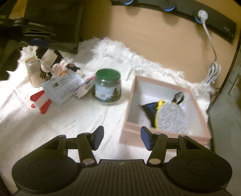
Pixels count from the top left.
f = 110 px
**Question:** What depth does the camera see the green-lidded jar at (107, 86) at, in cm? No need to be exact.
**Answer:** roughly 26 centimetres

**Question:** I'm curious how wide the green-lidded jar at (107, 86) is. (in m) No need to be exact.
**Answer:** roughly 0.07 metres

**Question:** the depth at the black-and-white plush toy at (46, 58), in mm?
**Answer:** roughly 277 millimetres

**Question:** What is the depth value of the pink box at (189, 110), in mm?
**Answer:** roughly 286 millimetres

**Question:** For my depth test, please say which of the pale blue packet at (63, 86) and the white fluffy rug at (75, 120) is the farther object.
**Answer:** the pale blue packet

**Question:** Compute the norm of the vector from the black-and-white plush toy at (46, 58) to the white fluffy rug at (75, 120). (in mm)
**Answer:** roughly 235 millimetres

